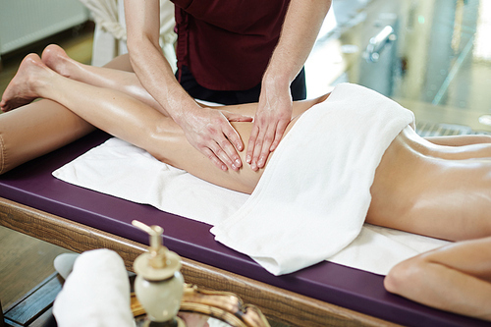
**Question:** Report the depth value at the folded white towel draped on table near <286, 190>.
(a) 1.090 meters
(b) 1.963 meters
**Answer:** b

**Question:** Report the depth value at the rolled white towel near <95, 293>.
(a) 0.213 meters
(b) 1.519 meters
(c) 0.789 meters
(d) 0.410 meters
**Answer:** b

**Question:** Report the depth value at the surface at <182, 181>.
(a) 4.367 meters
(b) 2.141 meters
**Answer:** b

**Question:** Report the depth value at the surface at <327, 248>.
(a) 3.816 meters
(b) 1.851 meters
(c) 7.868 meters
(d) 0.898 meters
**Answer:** b

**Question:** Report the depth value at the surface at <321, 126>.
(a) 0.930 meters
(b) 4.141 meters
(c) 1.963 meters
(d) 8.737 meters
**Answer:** c

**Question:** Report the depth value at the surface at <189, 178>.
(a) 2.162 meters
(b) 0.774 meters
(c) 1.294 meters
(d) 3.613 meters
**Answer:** a

